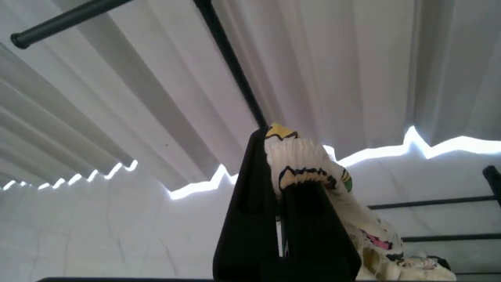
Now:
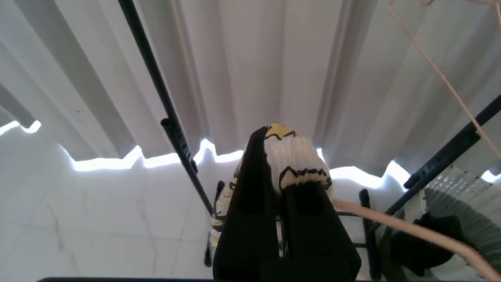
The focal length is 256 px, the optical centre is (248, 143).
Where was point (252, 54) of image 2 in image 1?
[321, 44]
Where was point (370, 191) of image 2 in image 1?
[497, 166]
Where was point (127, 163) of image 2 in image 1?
[215, 183]
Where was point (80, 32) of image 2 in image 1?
[157, 73]
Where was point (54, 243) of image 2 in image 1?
[170, 268]
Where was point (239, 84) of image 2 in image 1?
[312, 79]
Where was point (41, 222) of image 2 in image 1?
[156, 250]
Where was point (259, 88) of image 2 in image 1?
[334, 78]
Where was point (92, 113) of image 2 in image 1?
[178, 144]
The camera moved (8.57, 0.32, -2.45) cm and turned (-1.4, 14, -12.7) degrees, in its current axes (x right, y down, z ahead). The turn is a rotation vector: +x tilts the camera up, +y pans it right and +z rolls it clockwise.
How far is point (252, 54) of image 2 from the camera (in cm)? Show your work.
In image 1: (321, 44)
Lens distortion: small
With the camera's turn undone = (321, 44) rotated by (1.4, -14, 12.7) degrees = (277, 53)
Disparity in x = 277 - 252 = 25 px
Pixels from centre = 277 - 248 = 29 px
Depth = (focal length * move right - pixels from centre * move ahead) / disparity = (256 * 8.57 - 29 * (-2.45)) / 25 = (2193.92 - (-71.05)) / 25 = 2264.97 / 25 = 90.6 cm
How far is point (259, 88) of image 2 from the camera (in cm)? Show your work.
In image 1: (334, 78)
Lens distortion: small
With the camera's turn undone = (334, 78) rotated by (1.4, -14, 12.7) degrees = (281, 88)
Disparity in x = 281 - 259 = 22 px
Pixels from centre = 281 - 248 = 33 px
Depth = (focal length * move right - pixels from centre * move ahead) / disparity = (256 * 8.57 - 33 * (-2.45)) / 22 = (2193.92 - (-80.85)) / 22 = 2274.77 / 22 = 103.4 cm
